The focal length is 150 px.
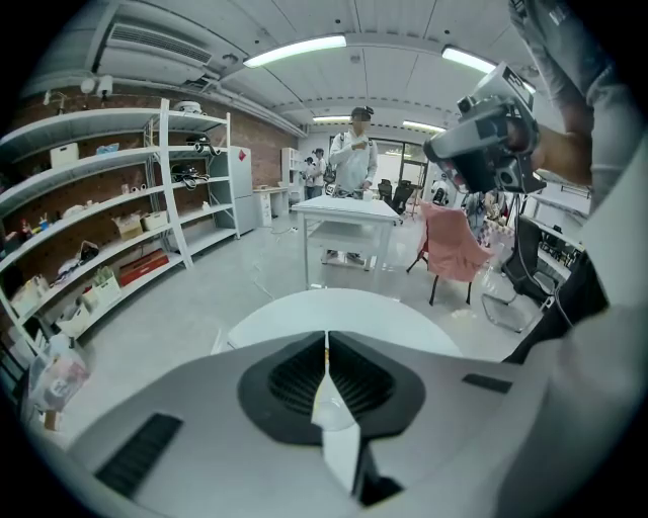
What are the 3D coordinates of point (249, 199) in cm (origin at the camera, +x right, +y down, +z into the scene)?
(-129.6, -103.8, 242.4)

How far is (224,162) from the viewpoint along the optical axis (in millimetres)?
1785

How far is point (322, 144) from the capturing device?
4214 millimetres

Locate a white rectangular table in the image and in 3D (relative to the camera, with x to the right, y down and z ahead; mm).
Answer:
[344, 212], at (114, -251, 807)

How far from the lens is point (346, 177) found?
53.98 inches

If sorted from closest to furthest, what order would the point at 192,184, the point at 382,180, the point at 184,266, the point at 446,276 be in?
the point at 446,276 < the point at 192,184 < the point at 184,266 < the point at 382,180

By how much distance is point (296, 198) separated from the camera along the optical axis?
4129 mm

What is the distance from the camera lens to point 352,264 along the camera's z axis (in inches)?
71.73

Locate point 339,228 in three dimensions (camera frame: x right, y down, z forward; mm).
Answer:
(124, -241, 1173)

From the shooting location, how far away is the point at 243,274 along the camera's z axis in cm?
152.9

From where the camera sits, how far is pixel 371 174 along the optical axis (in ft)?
4.506

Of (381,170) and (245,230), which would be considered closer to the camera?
(245,230)

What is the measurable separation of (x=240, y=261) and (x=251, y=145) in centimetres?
273.6

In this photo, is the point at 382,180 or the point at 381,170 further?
the point at 381,170

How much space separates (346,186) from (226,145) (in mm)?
1890

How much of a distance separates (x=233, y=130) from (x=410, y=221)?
5006 mm

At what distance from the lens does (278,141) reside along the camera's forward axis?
3502 millimetres

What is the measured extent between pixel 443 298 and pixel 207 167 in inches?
144.51

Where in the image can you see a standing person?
[354, 152]
